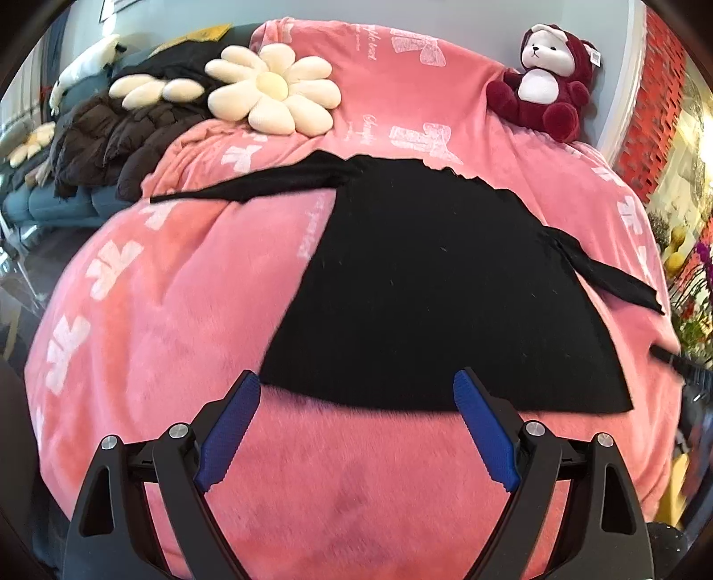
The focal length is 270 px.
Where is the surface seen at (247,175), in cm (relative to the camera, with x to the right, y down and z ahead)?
(-20.0, -22.5, 43.5)

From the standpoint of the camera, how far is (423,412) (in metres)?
0.185

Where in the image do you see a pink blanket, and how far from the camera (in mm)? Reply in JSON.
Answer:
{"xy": [156, 321], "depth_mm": 230}

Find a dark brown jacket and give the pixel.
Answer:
(107, 138)

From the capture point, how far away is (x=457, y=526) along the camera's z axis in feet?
0.428

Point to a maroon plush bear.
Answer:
[544, 85]

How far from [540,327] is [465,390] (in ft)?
0.680

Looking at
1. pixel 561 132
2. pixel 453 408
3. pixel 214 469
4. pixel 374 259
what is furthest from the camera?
pixel 561 132

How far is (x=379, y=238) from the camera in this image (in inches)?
11.75

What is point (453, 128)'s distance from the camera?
81.6cm

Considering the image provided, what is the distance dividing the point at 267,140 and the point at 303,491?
30.23 inches

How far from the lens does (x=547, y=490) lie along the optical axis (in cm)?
4.4

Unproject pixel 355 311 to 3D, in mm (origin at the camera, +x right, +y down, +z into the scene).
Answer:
(-2, 10, 227)

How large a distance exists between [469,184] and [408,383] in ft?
1.462

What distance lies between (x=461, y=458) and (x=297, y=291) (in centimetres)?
19.0

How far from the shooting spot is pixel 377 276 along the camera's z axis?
0.257 meters

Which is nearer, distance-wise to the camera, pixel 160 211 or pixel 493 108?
pixel 160 211

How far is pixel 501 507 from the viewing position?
0.138 m

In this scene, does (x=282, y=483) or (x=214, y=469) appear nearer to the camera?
(x=214, y=469)

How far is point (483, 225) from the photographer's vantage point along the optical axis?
368 millimetres

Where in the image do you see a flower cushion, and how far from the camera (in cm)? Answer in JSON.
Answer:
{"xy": [272, 89], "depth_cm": 69.8}
